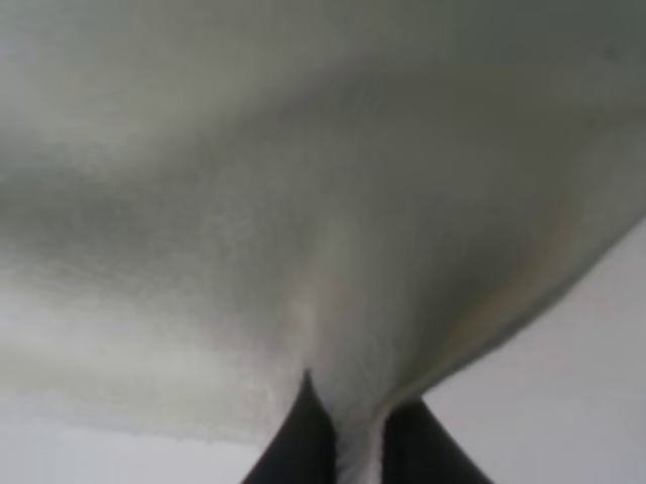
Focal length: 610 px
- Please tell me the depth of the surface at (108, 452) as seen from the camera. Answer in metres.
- ~0.161 metres
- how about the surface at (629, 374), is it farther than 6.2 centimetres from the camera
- yes
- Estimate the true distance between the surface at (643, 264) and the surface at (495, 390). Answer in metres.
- ~0.044 metres
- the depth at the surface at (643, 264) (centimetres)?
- ~13.1 centimetres
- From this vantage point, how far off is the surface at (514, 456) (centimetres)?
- ~15.6 centimetres
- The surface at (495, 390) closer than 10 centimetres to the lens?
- no
